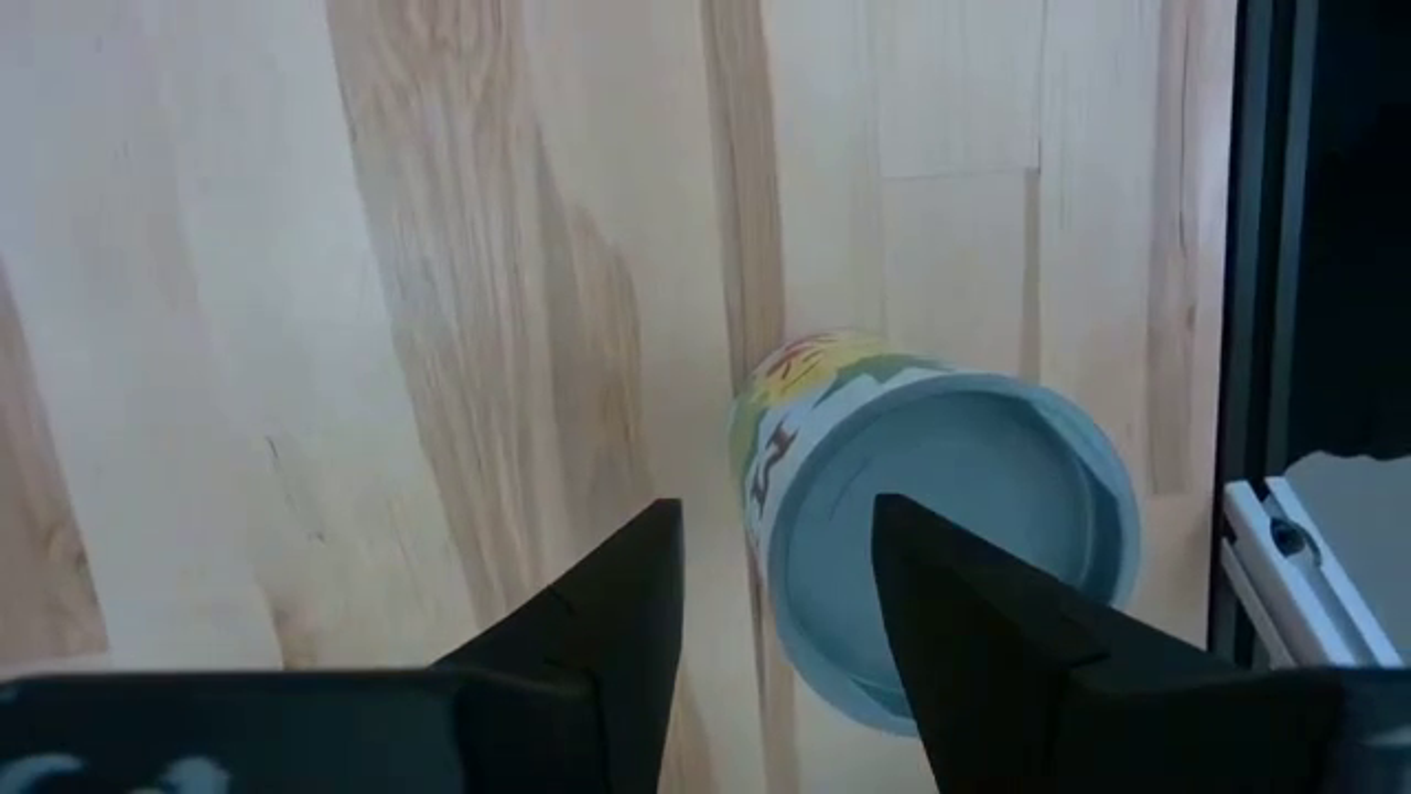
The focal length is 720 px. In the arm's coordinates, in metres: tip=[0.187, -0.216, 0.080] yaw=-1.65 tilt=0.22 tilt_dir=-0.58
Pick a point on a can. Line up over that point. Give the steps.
Can: at (865, 422)
Going straight down, the gripper lands at: (769, 513)
Gap right in the picture: about 0.017 m
Gap up in the picture: about 0.014 m
Picture right, in the arm's axes = (cos(yaw), sin(yaw)) = (cos(-1.65), sin(-1.65)) = (-0.079, -0.997)
Picture up, in the arm's axes = (-sin(yaw), cos(yaw)) = (0.997, -0.079)
Move = gap right * picture right + gap up * picture up = 0.017 * (-0.079, -0.997) + 0.014 * (0.997, -0.079) = (0.013, -0.018) m
Goal = tip + move = (0.187, -0.216) + (0.013, -0.018) = (0.200, -0.234) m
Length of the move = sqrt(0.013^2 + (-0.018)^2) = 0.022 m
Lined up to begin with (within 0.02 m)? 0.022 >= 0.02, so no
